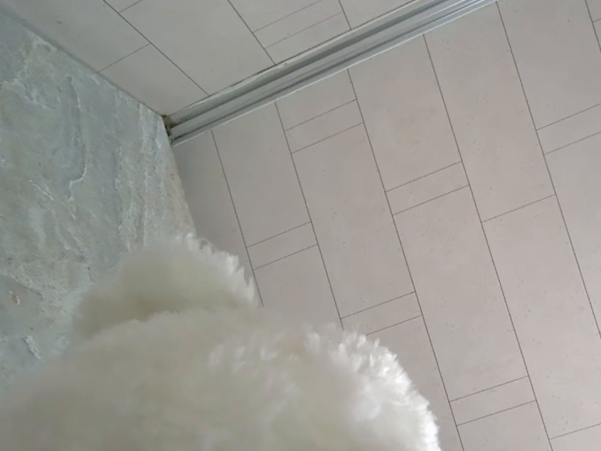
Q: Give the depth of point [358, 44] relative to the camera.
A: 82.7 cm
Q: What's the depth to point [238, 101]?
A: 88.4 cm
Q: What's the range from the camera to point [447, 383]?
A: 70.2 cm
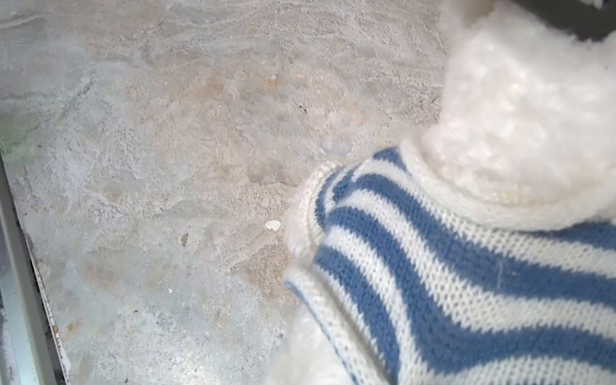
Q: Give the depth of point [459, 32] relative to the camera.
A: 14.3 cm
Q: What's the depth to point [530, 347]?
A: 8.8 cm
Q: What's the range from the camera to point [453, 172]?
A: 11.8 cm
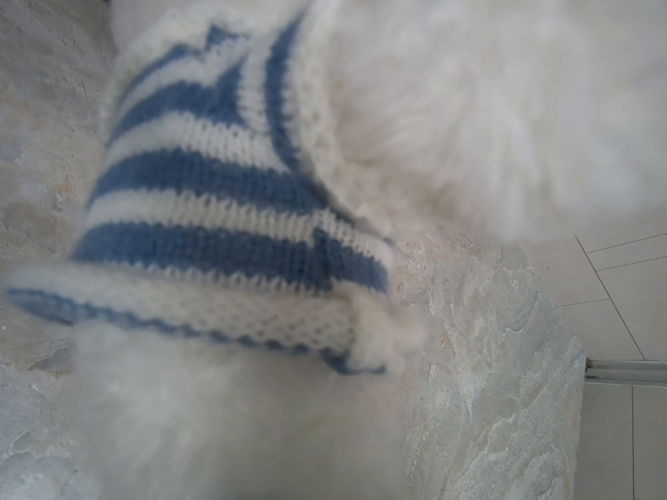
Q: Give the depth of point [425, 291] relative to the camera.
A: 36.5 cm
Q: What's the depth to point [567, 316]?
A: 59.0 cm
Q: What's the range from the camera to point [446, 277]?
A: 39.8 cm
